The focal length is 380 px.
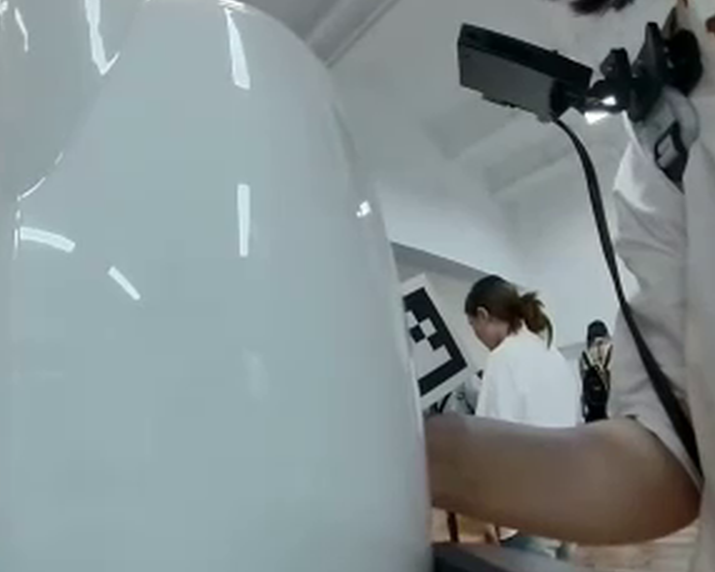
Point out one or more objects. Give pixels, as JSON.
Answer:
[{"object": "kettle", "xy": [188, 438]}]

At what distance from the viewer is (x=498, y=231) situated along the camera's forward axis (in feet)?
14.57

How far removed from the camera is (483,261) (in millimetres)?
3866

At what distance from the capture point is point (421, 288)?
24.3 cm

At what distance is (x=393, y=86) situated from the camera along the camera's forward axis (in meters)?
3.10

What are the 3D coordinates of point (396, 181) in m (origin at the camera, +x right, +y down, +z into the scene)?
(0.301, -0.767, 2.984)

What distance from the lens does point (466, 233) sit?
371.0 cm

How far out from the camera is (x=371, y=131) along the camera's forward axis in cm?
292.7

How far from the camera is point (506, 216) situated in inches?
187.55

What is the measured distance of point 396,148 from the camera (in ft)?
10.28
